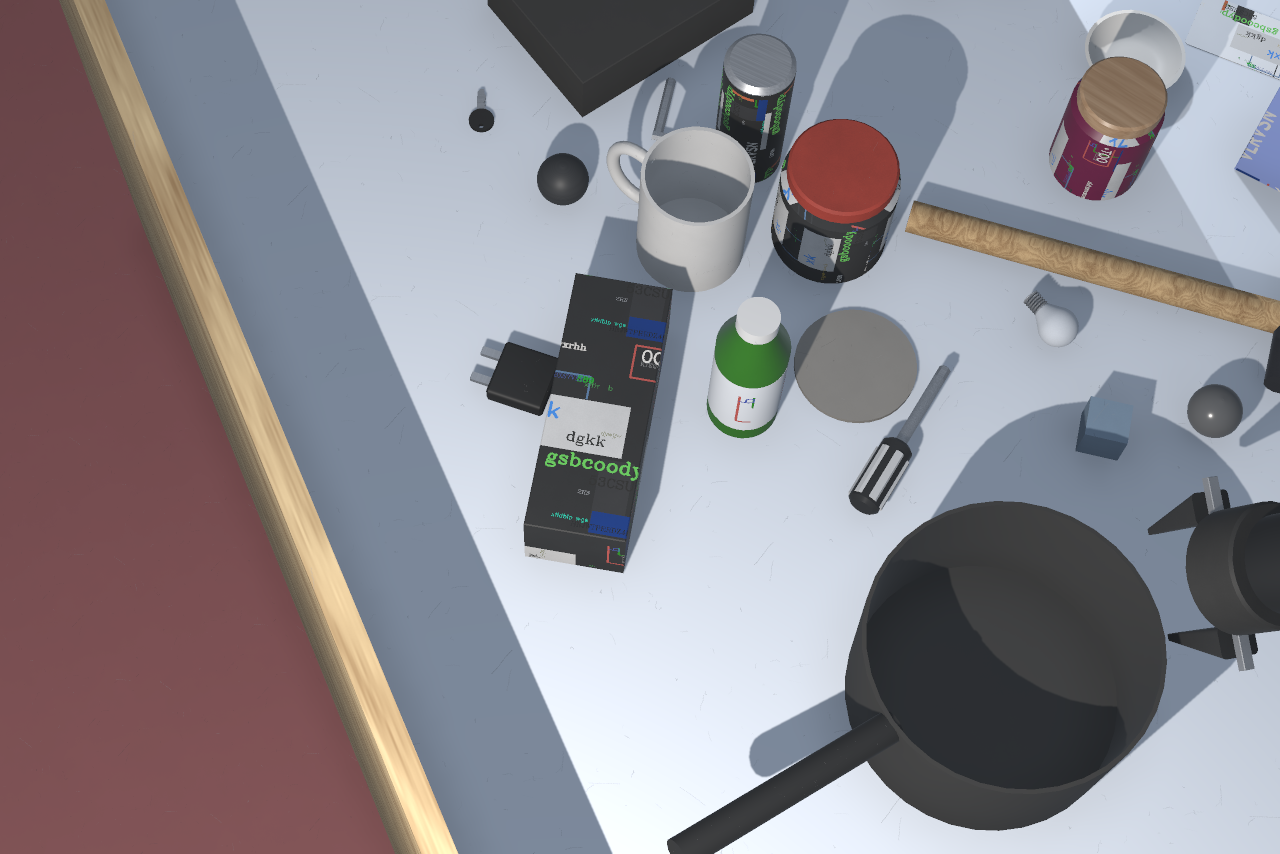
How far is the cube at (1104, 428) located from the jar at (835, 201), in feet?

Approximately 0.8 feet

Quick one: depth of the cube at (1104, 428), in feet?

Approximately 5.1 feet

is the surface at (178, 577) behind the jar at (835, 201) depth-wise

Yes

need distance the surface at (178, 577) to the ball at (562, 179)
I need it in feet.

Approximately 3.1 feet

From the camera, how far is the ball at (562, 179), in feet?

Approximately 5.3 feet

